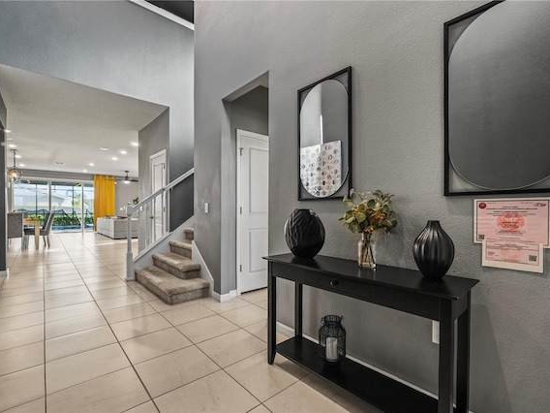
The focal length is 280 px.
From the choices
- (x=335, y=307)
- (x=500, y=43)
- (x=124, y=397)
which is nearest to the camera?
(x=500, y=43)

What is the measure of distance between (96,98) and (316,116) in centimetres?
417

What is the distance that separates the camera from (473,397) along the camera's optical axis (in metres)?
1.39

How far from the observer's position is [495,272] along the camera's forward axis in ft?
4.34

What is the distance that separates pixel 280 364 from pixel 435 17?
2.38m

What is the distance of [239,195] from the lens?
3.48 meters

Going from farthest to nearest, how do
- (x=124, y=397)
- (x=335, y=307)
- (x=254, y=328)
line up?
(x=254, y=328) → (x=335, y=307) → (x=124, y=397)

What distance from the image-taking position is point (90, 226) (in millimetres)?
13629

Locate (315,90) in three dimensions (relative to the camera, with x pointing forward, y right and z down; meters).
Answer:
(2.16, 0.31, -0.90)

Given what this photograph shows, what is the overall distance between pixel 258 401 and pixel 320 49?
242cm

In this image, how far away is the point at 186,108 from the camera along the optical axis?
527 cm

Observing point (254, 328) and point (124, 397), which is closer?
point (124, 397)

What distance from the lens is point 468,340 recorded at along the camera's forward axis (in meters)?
1.33

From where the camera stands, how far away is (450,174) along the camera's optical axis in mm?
1450

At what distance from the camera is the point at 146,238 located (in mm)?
5700

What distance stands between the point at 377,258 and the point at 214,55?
3030 mm

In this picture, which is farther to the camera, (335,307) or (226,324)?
(226,324)

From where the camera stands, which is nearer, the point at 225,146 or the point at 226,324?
the point at 226,324

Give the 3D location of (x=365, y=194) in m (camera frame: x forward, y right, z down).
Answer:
(1.77, 0.58, -0.08)

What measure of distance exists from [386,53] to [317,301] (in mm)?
1802

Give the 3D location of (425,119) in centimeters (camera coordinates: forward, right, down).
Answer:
(154, 84, -48)

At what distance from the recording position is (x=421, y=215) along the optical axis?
1561 millimetres

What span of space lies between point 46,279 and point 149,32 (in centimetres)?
428
